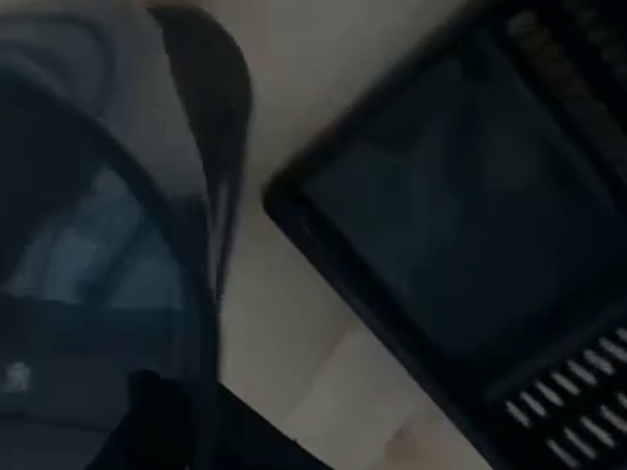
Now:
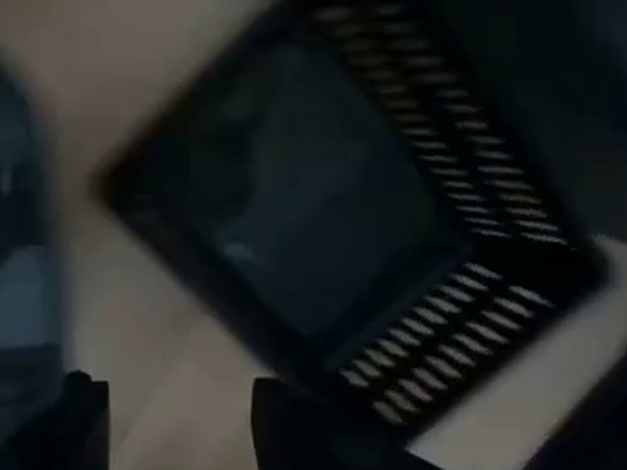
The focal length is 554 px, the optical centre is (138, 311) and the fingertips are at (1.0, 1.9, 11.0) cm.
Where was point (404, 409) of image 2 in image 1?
[582, 454]
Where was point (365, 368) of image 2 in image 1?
[533, 404]
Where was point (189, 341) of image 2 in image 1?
[337, 352]
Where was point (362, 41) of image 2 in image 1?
[551, 48]
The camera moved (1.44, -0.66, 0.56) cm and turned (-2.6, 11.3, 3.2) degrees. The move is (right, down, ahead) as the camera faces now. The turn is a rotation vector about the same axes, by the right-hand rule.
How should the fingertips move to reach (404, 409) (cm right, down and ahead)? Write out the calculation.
In image 1: (582, 454)
Lens distortion: small, but there's too little parallax to triangulate reliably
Estimated depth ≈ 22.6 cm
Right of the camera = (x − centre x) × depth / focal length = (404 − 138) × 22.6 / 554 = 10.9 cm
Down from the camera = (y − centre y) × depth / focal length = (409 − 311) × 22.6 / 554 = 4.0 cm
Offset = (right, down, depth) − fingertips = (10.9, 4.0, 22.6) − (1.0, 1.9, 11.0) = (9.9, 2.1, 11.6) cm
Would closing now pinch that exact spot? no
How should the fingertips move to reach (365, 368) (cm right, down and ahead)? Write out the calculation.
In image 1: (533, 404)
Lens distortion: small, but there's too little parallax to triangulate reliably
Estimated depth ≈ 24.8 cm
Right of the camera = (x − centre x) × depth / focal length = (365 − 138) × 24.8 / 554 = 10.2 cm
Down from the camera = (y − centre y) × depth / focal length = (368 − 311) × 24.8 / 554 = 2.6 cm
Offset = (right, down, depth) − fingertips = (10.2, 2.6, 24.8) − (1.0, 1.9, 11.0) = (9.2, 0.7, 13.8) cm
Would closing now pinch that exact spot? no
